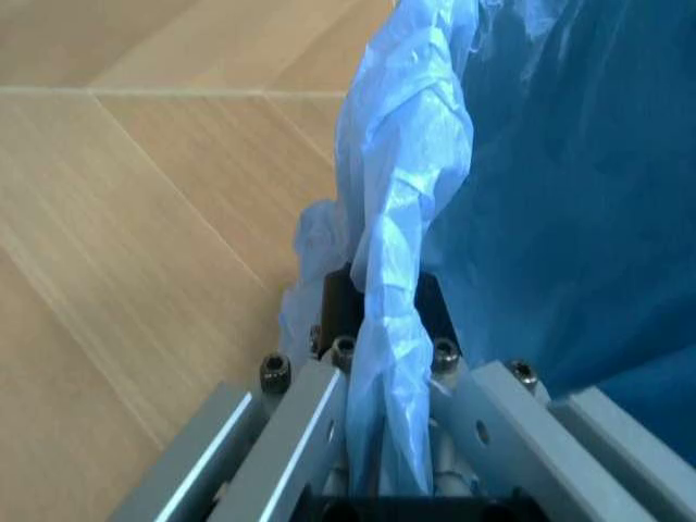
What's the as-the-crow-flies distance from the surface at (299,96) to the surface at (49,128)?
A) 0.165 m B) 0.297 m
B) 0.297 m
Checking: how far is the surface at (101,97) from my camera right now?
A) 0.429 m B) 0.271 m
A) 0.429 m
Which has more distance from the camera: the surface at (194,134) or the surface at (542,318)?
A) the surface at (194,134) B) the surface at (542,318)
A) the surface at (194,134)
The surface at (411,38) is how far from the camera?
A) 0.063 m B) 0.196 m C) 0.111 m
C) 0.111 m
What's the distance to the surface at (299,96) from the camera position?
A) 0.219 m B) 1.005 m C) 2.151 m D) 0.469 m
D) 0.469 m
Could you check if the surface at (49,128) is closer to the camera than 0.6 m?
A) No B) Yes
B) Yes
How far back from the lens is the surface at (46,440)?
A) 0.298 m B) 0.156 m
A) 0.298 m
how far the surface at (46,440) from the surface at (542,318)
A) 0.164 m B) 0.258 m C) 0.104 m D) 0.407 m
D) 0.407 m
